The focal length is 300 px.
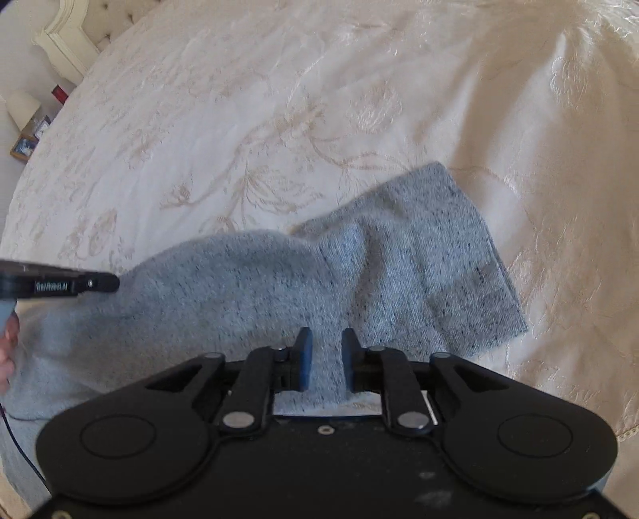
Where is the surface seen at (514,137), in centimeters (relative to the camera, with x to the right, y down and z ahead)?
(14.4, -10.0, 17.4)

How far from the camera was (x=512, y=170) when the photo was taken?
172mm

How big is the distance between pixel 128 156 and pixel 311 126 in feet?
0.807

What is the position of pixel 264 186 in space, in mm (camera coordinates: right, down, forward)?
(-50, -67, 229)

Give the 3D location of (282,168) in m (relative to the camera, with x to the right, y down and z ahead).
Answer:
(-0.035, -0.082, 0.230)

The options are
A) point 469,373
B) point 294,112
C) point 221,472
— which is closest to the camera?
point 221,472

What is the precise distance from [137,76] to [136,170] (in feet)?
1.122

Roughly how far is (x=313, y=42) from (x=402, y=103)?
0.162 m

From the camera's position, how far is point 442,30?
22.1cm

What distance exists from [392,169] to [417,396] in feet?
0.569

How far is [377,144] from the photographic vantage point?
0.212 meters

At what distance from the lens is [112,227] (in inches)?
10.33

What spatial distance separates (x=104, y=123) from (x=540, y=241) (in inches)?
24.36

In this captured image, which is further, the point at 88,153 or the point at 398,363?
the point at 88,153

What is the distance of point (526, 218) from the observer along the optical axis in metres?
0.163

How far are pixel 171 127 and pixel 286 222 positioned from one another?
218 millimetres

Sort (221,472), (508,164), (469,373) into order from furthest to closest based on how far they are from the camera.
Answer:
(508,164) > (469,373) > (221,472)

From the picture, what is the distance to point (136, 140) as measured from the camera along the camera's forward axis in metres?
0.300

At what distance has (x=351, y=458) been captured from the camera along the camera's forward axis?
0.047 meters

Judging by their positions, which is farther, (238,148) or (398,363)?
(238,148)

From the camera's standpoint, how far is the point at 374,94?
0.748ft

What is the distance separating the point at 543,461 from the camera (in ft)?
0.117

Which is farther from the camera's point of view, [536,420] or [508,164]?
[508,164]
